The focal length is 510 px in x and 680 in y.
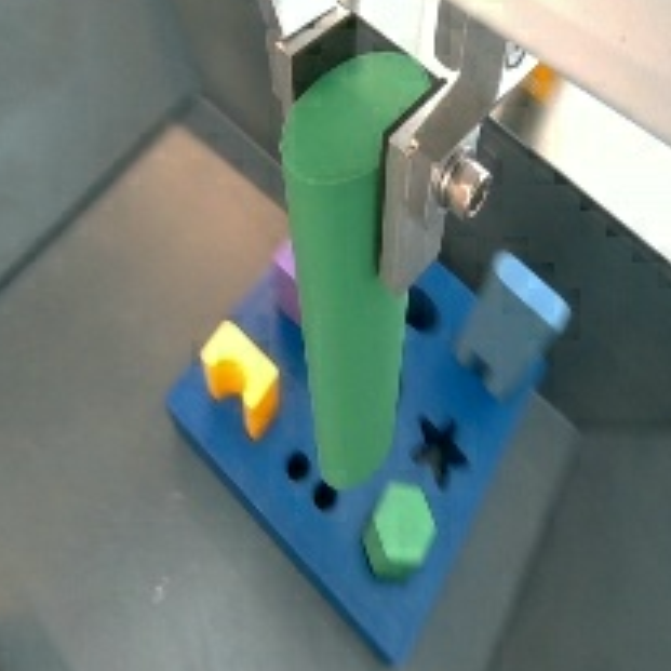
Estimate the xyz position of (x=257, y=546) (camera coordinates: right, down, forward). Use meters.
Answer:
(-0.063, 0.128, 0.415)

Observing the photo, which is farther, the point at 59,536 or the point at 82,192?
the point at 82,192

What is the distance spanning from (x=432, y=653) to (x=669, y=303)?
0.27 meters

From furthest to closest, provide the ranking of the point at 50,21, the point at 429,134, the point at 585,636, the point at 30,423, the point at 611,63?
the point at 50,21 → the point at 30,423 → the point at 585,636 → the point at 429,134 → the point at 611,63

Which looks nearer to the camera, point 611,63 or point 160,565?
point 611,63

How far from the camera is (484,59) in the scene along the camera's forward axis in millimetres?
102

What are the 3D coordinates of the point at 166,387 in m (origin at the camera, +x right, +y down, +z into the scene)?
(-0.150, 0.034, 0.452)

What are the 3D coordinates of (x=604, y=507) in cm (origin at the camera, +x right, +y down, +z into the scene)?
(22.4, 10.7, 42.1)

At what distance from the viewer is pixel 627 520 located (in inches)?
15.86

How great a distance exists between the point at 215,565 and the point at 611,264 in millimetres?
361

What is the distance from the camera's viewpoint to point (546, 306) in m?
0.34

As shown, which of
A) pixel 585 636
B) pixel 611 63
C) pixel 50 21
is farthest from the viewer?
pixel 50 21

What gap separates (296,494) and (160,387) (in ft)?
0.51

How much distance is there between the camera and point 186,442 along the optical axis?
1.436 feet

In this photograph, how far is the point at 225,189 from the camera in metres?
0.53

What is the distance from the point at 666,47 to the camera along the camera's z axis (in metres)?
0.06

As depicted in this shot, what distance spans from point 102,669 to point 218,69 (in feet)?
1.44

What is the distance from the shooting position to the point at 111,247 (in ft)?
1.62

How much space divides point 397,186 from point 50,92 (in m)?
0.49

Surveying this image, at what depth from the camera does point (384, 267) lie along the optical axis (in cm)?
13.3

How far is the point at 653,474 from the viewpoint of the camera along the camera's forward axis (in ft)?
1.35

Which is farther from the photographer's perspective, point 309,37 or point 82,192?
point 82,192

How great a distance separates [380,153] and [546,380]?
41.2cm
